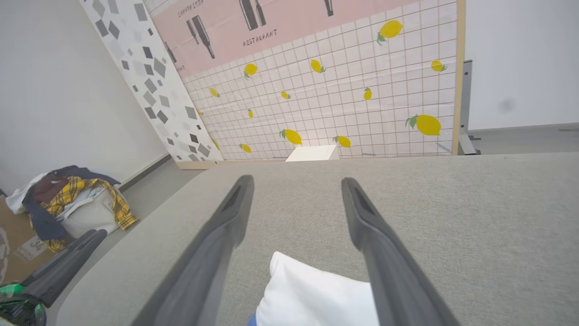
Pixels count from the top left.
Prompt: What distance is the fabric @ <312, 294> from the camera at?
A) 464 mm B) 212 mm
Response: B

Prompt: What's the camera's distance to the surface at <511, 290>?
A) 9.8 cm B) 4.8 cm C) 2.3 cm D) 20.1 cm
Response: D

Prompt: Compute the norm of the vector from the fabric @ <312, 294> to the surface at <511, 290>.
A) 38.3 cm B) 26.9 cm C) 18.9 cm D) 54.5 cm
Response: C

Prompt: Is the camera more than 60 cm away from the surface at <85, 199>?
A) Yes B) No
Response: A

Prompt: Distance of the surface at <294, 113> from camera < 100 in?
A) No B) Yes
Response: B

